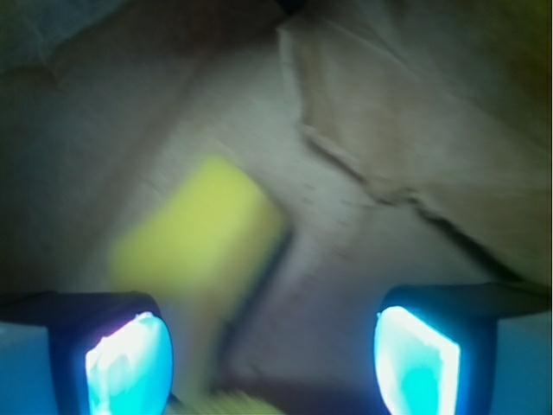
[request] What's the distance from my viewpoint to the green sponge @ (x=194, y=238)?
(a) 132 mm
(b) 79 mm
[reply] (b)
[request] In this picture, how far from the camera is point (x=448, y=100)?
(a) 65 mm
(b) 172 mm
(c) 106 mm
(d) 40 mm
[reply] (c)
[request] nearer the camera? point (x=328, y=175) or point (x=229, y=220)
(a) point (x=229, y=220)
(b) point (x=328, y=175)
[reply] (a)
